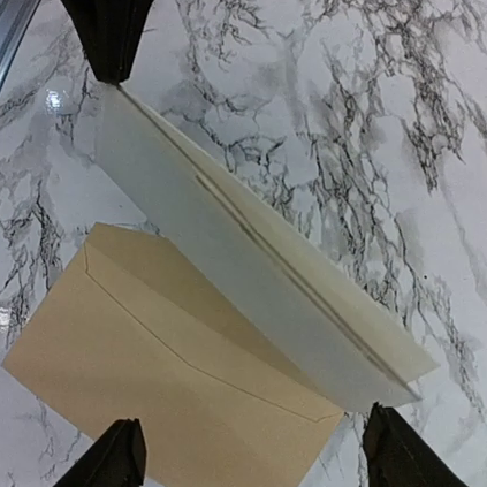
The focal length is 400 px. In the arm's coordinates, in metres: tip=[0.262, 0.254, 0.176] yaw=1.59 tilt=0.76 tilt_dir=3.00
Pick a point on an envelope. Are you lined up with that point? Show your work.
Envelope: pixel (132, 336)
Spot straight below the gripper: (209, 389)
Gap right in the picture ≈ -0.051 m
Gap up in the picture ≈ 0.035 m
Picture right, in the arm's axes = (cos(yaw), sin(yaw)) = (cos(1.59), sin(1.59)) = (-0.019, 1.000)
Picture up, in the arm's axes = (-sin(yaw), cos(yaw)) = (-1.000, -0.019)
Move = gap right · picture right + gap up · picture up = -0.051 · (-0.019, 1.000) + 0.035 · (-1.000, -0.019) = (-0.034, -0.052) m
Target = tip + move = (0.262, 0.254) + (-0.034, -0.052) = (0.228, 0.202) m
Distance to move = √((-0.034)² + (-0.052)²) = 0.062 m
Lined up (within 0.02 m)? 0.062 ≥ 0.02, so no
